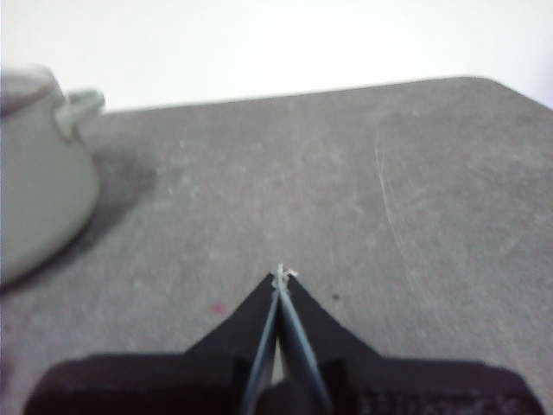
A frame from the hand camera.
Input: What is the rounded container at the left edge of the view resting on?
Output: The rounded container is resting on the grey tabletop.
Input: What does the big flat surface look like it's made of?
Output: Grey stone or a stone-like laminate
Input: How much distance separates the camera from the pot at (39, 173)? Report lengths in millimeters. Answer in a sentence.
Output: The distance between the lens and the pot at (39, 173) is 315 mm.
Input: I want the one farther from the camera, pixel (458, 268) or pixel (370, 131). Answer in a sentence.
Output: Measured from the camera, the farther of pixel (458, 268) and pixel (370, 131) is pixel (370, 131).
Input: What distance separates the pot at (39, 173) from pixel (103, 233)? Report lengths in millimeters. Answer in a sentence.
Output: Measured in 3D, the distance from the pot at (39, 173) to pixel (103, 233) is 94 mm.
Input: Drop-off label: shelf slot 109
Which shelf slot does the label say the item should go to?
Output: The label says it should go to shelf slot 109.
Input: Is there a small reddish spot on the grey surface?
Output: Yes, there is a small reddish spot on the surface near the gripper.
